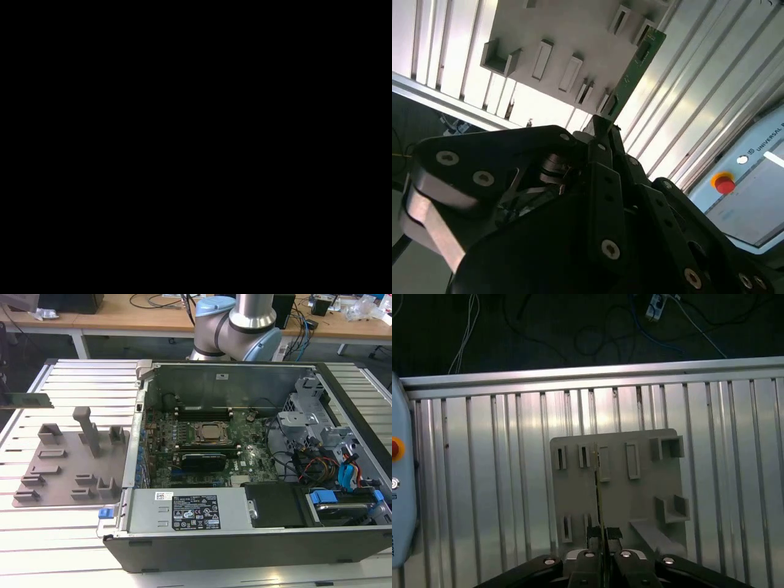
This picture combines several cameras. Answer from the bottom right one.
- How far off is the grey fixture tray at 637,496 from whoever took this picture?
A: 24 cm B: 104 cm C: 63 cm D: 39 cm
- D
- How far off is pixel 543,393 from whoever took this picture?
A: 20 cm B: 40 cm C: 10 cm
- B
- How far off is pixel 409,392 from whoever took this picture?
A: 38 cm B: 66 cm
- A
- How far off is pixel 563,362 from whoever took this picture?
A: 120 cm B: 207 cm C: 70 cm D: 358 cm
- A
